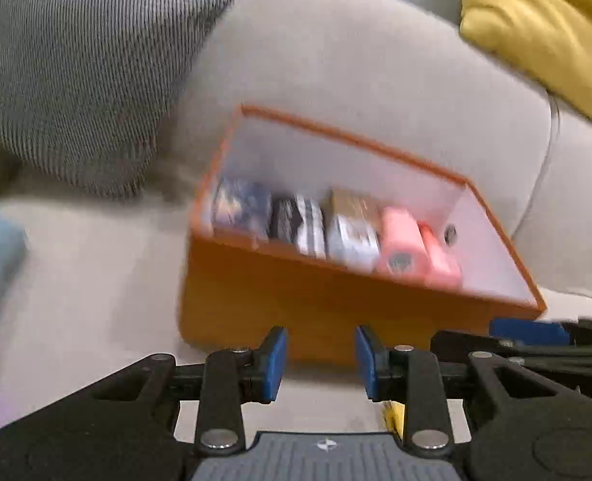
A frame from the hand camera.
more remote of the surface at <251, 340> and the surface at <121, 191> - the surface at <121, 191>
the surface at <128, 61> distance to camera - 0.25 m
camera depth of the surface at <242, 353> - 0.10 m
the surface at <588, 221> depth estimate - 0.47 m
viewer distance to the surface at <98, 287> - 0.27 m
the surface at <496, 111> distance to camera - 0.39 m
